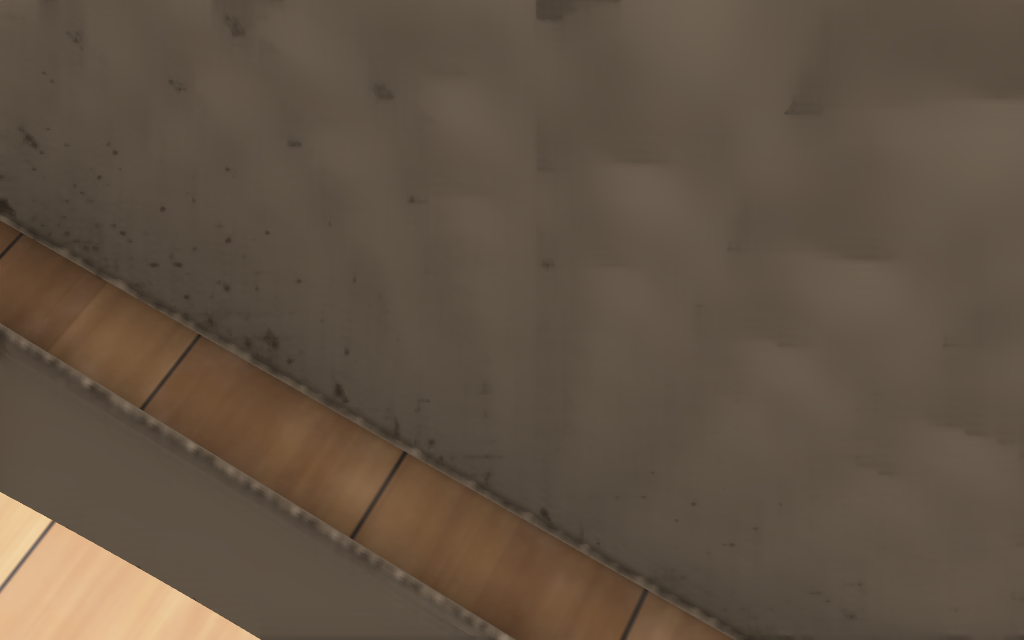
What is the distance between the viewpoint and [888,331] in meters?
0.152

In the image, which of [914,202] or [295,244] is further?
[295,244]

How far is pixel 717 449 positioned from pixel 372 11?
7.10 inches

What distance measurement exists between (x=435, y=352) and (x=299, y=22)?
0.191 m

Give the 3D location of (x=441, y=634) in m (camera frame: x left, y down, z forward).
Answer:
(0.007, 0.030, 0.073)

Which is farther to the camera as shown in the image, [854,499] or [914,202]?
[854,499]

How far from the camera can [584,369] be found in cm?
26.0

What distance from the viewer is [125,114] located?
0.935 ft

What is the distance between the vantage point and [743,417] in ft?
0.738

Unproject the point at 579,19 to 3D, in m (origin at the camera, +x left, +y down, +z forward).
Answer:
(-0.011, -0.049, 0.124)

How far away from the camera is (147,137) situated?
0.966 ft

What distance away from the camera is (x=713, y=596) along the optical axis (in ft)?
1.604

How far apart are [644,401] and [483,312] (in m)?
0.063

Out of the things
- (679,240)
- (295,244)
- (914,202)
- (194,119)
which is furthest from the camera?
(295,244)

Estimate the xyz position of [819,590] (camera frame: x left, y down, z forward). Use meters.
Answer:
(-0.140, 0.123, 0.343)

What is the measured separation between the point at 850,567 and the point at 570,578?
32.1cm

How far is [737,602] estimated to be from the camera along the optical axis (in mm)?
465

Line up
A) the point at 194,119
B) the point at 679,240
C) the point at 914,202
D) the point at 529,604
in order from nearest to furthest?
1. the point at 914,202
2. the point at 679,240
3. the point at 194,119
4. the point at 529,604

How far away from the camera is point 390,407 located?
1.701 feet

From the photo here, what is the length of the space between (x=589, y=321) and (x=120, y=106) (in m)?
0.194

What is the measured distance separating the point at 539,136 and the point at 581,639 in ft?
1.625

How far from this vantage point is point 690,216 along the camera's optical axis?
15.4 cm

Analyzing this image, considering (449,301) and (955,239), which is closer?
(955,239)
